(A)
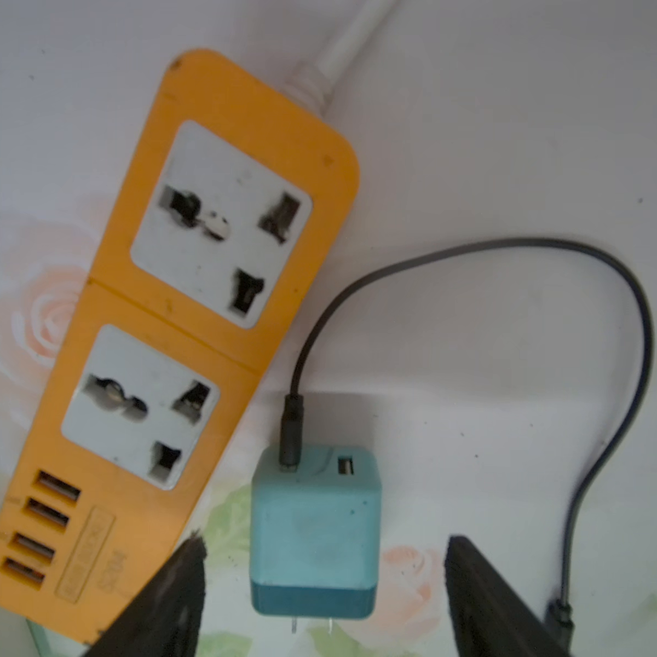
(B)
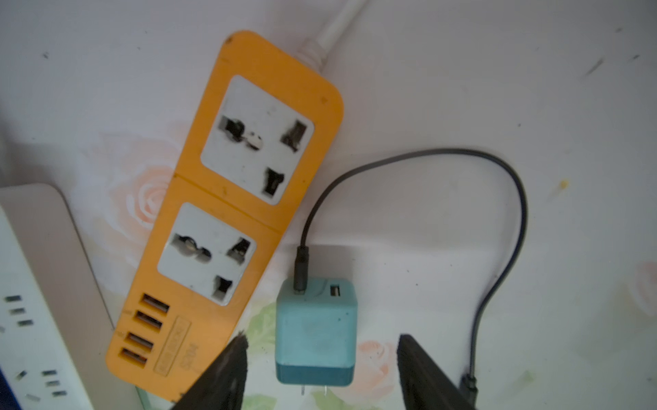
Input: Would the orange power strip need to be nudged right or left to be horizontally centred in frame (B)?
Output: right
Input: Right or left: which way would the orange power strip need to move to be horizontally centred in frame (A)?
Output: right
